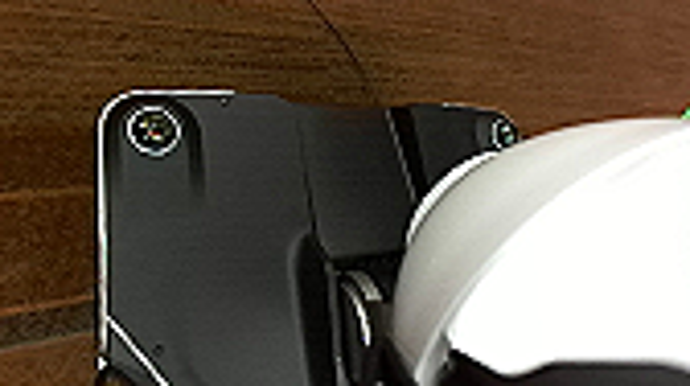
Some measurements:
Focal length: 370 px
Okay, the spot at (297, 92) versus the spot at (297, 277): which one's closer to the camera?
the spot at (297, 277)
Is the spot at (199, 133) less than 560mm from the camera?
yes
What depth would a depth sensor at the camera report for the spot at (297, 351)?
415mm
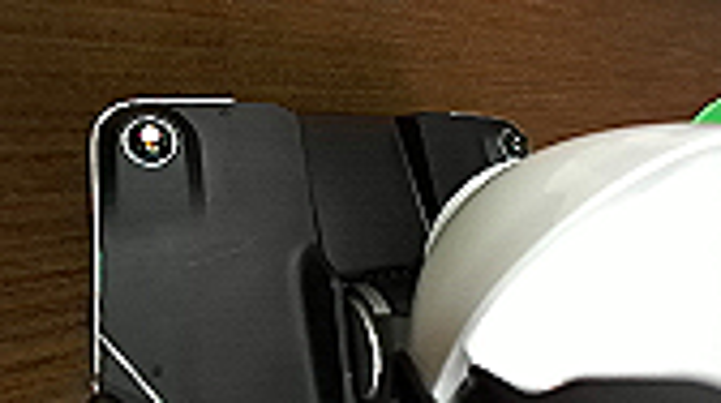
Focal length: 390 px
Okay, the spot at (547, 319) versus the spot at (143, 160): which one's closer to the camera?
the spot at (547, 319)
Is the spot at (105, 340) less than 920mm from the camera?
yes
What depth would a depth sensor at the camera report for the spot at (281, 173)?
475mm
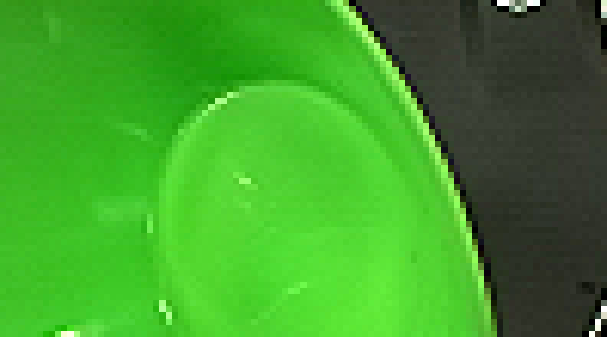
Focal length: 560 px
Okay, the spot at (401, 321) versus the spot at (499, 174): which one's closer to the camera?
the spot at (401, 321)
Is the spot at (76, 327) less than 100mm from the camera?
no
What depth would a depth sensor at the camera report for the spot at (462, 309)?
116mm
